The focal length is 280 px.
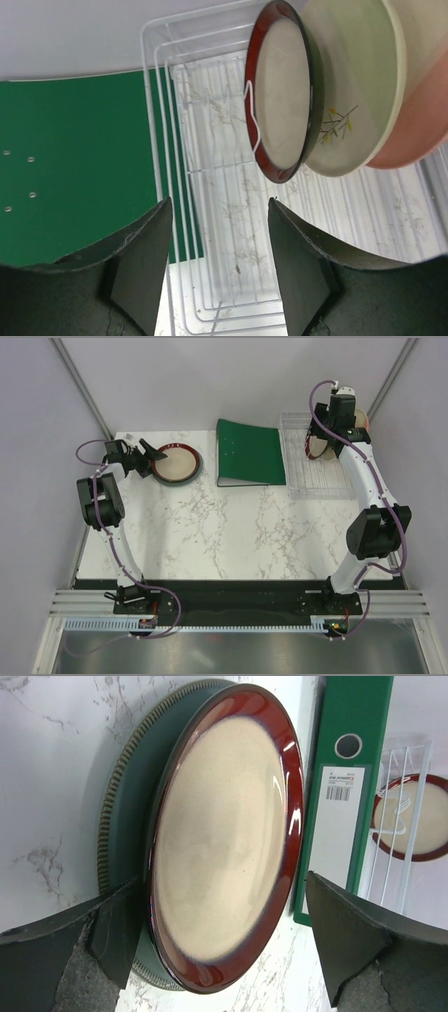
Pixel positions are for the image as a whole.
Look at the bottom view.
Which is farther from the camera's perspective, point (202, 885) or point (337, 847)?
point (337, 847)

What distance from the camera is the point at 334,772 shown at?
0.332 metres

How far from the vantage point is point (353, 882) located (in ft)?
1.083

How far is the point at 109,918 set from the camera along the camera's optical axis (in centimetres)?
10.3

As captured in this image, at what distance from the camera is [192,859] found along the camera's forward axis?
184 millimetres

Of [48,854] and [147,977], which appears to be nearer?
[48,854]

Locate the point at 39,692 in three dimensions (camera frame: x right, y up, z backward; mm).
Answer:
(-80, 64, -115)

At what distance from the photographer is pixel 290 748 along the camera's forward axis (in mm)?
252

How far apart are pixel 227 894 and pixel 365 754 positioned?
236 millimetres

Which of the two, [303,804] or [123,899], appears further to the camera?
[303,804]

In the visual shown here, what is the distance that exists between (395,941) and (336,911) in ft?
0.120

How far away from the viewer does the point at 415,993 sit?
6.4 cm

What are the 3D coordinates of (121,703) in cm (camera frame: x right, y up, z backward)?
(-5.7, 7.5, -14.4)

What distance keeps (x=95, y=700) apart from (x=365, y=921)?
0.151 metres

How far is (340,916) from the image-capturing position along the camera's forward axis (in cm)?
10.1

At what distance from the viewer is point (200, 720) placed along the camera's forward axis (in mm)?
134

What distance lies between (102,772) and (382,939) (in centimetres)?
14.1
